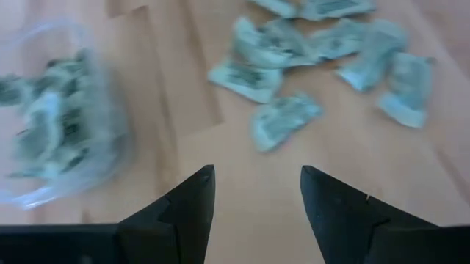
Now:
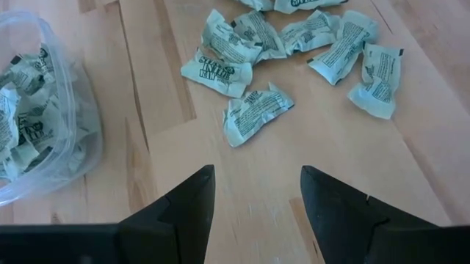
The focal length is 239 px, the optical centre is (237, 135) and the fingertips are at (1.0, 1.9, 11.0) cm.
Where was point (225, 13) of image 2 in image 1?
[252, 19]
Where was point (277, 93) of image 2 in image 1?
[306, 100]
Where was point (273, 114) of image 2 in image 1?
[302, 119]
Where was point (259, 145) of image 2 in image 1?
[287, 149]
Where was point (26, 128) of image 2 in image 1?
[64, 130]
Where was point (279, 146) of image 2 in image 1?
[307, 151]
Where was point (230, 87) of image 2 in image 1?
[259, 93]
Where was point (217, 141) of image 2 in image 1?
[245, 144]
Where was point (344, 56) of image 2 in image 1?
[373, 65]
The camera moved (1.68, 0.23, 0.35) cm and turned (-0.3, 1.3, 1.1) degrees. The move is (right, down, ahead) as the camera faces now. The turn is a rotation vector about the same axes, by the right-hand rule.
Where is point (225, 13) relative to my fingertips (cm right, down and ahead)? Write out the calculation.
Same point in image 1: (252, 19)
Lens distortion: small
With the camera's turn undone = (252, 19) rotated by (0.3, -1.3, -1.1) degrees = (244, 17)
Shift in x = 244 - 225 = 19 px
Pixels from centre = 244 - 237 = 7 px
Depth = (focal length × move right - pixels from centre × move ahead) / shift = (239 × 1.68 - 7 × 0.35) / 19 = (401.52 - 2.45) / 19 = 399.07 / 19 = 21.0 cm
Right of the camera = (x - centre x) × depth / focal length = (225 - 237) × 21.0 / 239 = -1.1 cm
Down from the camera = (y - centre y) × depth / focal length = (13 - 135) × 21.0 / 239 = -10.7 cm
From the fingertips = (right, down, depth) - fingertips = (-1.1, -10.7, 21.0) - (1.0, 1.9, 11.0) = (-2.1, -12.6, 10.0) cm
Between the fingers? no
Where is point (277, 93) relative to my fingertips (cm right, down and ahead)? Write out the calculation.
Same point in image 1: (306, 100)
Lens distortion: small
With the camera's turn undone = (306, 100) rotated by (0.3, -1.3, -1.1) degrees = (300, 98)
Shift in x = 300 - 277 = 23 px
Pixels from centre = 300 - 237 = 63 px
Depth = (focal length × move right - pixels from centre × move ahead) / shift = (239 × 1.68 - 63 × 0.35) / 23 = (401.52 - 22.05) / 23 = 379.47 / 23 = 16.5 cm
Right of the camera = (x - centre x) × depth / focal length = (277 - 237) × 16.5 / 239 = 2.8 cm
Down from the camera = (y - centre y) × depth / focal length = (93 - 135) × 16.5 / 239 = -2.9 cm
From the fingertips = (right, down, depth) - fingertips = (2.8, -2.9, 16.5) - (1.0, 1.9, 11.0) = (1.8, -4.8, 5.5) cm
Between the fingers? no
